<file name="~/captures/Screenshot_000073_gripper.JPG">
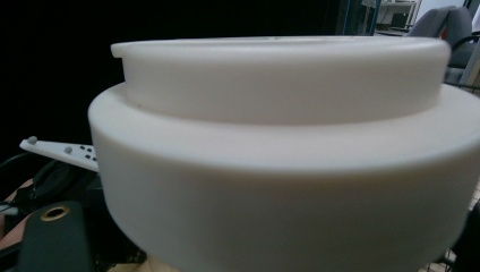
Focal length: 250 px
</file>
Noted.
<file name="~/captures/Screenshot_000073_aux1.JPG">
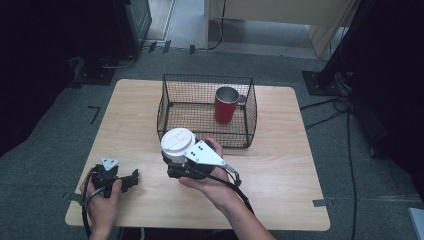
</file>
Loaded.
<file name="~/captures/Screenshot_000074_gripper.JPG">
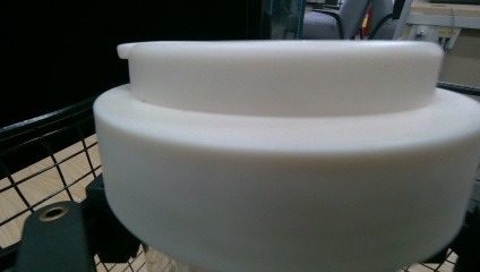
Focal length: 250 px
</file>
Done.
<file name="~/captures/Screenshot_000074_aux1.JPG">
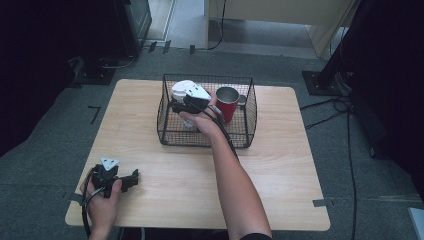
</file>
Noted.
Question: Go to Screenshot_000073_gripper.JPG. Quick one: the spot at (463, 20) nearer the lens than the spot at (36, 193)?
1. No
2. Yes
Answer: 1. No

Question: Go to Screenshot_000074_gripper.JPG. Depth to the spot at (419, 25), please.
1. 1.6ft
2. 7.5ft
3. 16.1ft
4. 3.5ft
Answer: 4. 3.5ft

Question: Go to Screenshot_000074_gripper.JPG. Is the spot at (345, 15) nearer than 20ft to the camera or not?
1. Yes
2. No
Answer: 1. Yes

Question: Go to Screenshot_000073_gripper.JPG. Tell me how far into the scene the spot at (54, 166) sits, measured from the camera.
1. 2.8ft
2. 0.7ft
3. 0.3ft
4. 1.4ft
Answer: 2. 0.7ft

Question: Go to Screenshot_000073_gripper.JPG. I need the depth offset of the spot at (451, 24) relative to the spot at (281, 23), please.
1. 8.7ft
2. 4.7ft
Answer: 2. 4.7ft

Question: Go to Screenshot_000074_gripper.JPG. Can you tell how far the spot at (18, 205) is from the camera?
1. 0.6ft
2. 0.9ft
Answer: 2. 0.9ft

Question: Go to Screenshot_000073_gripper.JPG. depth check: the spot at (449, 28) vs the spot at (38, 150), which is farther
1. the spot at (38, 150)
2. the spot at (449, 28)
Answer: 2. the spot at (449, 28)

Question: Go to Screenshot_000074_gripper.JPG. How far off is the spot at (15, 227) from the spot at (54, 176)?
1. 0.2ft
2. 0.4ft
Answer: 1. 0.2ft

